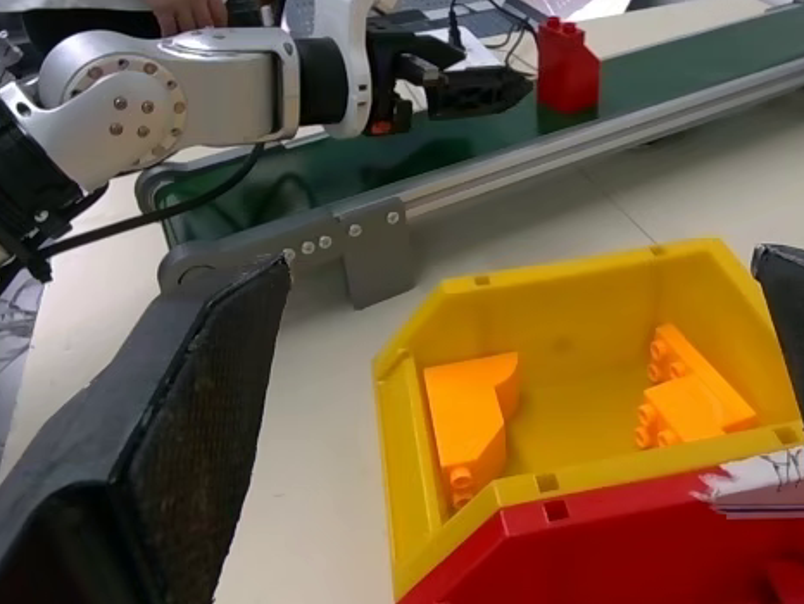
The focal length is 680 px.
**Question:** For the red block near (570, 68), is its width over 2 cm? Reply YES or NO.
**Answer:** YES

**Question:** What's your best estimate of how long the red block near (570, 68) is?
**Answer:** 6.0 cm

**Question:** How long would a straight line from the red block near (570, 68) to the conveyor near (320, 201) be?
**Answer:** 19.1 cm

